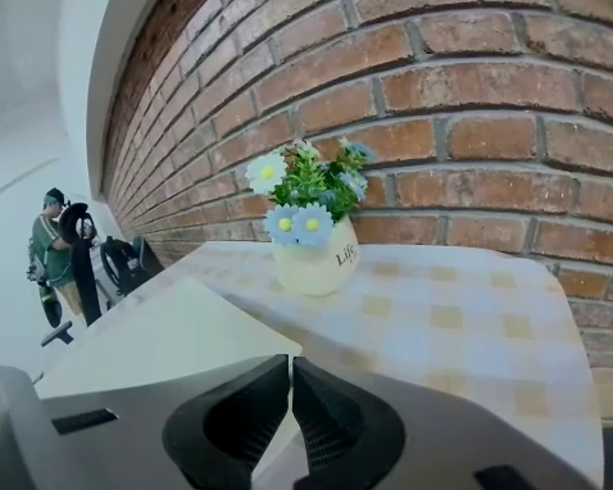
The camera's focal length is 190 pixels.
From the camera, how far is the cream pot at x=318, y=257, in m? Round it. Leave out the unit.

0.22

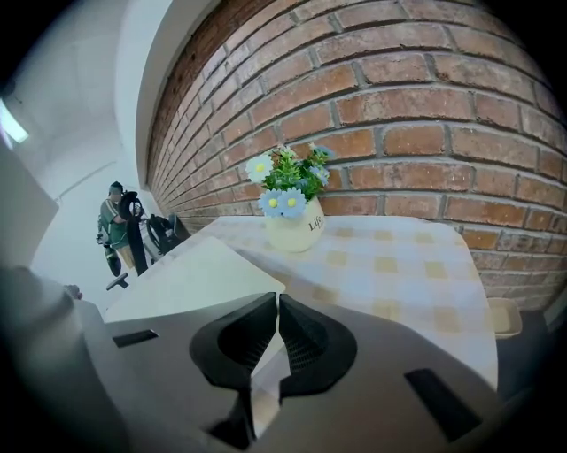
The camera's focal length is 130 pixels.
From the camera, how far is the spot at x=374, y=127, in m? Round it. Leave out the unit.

0.16

